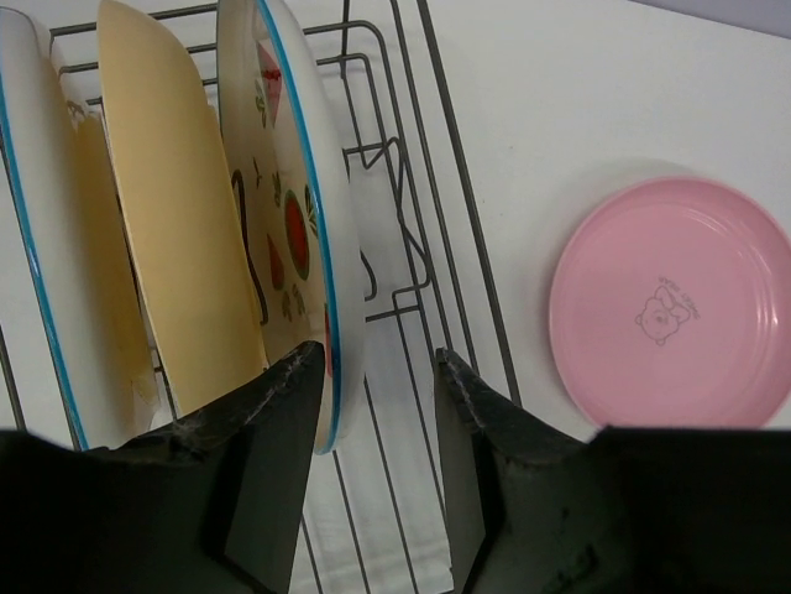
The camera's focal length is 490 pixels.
Input: Pushing it away from the image centre, which direction does the yellow plate near (166, 142) go: left or right?
Output: left
Input: Suppose a toy car drives from the yellow plate near (166, 142) straight to the photo's right side. Does it have to cross the middle of the photo?
Output: yes
